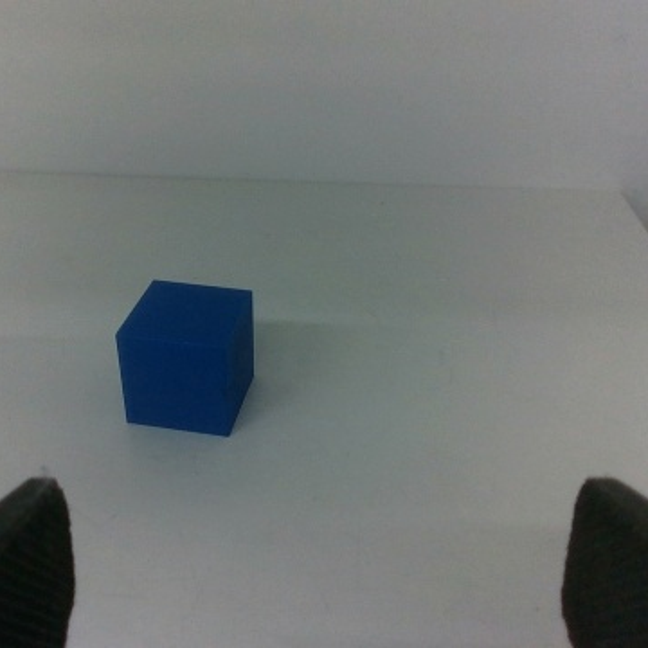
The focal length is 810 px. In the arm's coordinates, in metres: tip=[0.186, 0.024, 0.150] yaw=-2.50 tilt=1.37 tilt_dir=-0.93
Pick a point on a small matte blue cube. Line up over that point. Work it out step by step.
Small matte blue cube: pixel (182, 357)
Spot straight below the gripper: below the picture
Offset right in the picture ≈ -0.046 m
Offset up in the picture ≈ 0.211 m
Picture right, in the arm's axes = (cos(yaw), sin(yaw)) = (cos(-2.50), sin(-2.50)) = (-0.801, -0.598)
Picture up, in the arm's axes = (-sin(yaw), cos(yaw)) = (0.598, -0.801)
Move = offset right × picture right + offset up × picture up = -0.046 × (-0.801, -0.598) + 0.211 × (0.598, -0.801) = (0.163, -0.142) m
Goal = tip + move = (0.186, 0.024) + (0.163, -0.142) = (0.349, -0.118) m
Distance to move = √(0.163² + (-0.142)²) = 0.216 m
Already lined up (within 0.02 m)? 0.216 ≥ 0.02, so no
